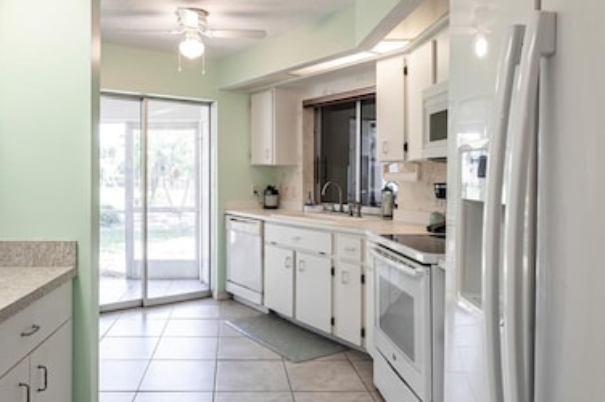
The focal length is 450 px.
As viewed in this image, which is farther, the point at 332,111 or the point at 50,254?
the point at 332,111

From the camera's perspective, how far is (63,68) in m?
1.67

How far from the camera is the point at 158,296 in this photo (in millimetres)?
4499

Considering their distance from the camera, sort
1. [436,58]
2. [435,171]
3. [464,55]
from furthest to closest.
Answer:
[435,171] → [436,58] → [464,55]

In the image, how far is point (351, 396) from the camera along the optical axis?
9.13 ft

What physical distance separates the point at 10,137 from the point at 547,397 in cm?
184

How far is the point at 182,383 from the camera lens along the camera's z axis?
279 cm

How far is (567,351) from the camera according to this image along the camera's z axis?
76cm

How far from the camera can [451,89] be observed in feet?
4.08

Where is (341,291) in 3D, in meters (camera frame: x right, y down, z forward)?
(0.26, 0.66, 3.41)

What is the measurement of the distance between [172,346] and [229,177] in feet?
6.36

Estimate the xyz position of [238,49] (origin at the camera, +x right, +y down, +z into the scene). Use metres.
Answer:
(-0.63, -1.46, 4.27)

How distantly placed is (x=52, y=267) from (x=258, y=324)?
2574 millimetres

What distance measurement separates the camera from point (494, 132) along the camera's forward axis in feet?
2.79

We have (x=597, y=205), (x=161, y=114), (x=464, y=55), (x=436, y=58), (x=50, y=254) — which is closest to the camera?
(x=597, y=205)

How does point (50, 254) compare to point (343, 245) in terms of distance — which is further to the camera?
point (343, 245)

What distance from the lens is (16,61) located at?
64.4 inches

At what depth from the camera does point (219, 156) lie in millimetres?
4659

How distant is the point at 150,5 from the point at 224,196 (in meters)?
2.16

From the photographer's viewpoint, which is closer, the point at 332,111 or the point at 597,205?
the point at 597,205

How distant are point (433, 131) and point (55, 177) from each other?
2.12 m

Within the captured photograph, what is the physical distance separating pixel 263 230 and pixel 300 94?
4.84 ft

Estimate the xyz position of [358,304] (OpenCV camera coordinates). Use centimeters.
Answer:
(36, 72, 328)
